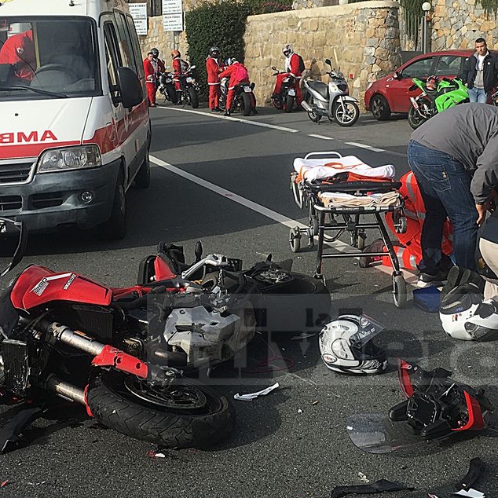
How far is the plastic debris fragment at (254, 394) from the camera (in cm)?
446.1
